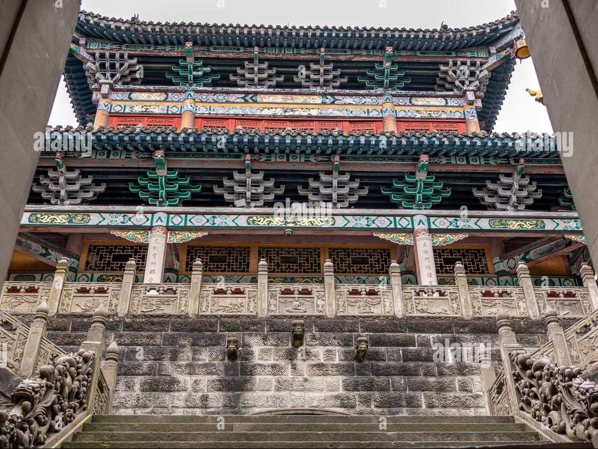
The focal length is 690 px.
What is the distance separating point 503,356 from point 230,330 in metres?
5.41

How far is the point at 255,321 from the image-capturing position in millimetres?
12441

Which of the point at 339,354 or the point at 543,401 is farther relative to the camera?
the point at 339,354

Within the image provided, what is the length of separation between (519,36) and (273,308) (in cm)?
1275

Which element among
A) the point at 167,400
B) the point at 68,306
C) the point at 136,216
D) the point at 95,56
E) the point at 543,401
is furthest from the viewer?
the point at 95,56

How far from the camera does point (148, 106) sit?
20391mm

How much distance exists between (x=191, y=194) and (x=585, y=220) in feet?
45.2

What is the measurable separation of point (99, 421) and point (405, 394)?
505 cm

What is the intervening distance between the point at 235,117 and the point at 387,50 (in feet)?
16.4

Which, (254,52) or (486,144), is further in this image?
(254,52)

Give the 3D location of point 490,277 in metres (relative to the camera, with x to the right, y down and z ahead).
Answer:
(4.78, 1.33, 17.17)

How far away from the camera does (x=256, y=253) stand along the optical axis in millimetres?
17463

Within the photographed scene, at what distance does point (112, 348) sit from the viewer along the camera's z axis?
10.0 m

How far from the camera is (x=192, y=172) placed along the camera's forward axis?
1748 centimetres

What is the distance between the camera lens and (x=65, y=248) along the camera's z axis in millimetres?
17334

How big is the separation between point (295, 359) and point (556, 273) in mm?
8997

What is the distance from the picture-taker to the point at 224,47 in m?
21.1

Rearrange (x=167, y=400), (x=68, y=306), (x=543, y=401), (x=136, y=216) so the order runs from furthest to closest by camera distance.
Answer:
(x=136, y=216), (x=68, y=306), (x=167, y=400), (x=543, y=401)

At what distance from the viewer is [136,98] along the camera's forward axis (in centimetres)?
2057

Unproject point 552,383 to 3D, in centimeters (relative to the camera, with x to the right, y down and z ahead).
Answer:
(263, 165, 712)

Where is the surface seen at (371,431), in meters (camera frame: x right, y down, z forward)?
(0.82, 2.34, 7.76)

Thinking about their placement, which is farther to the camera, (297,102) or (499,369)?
(297,102)

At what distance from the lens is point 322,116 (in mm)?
20500
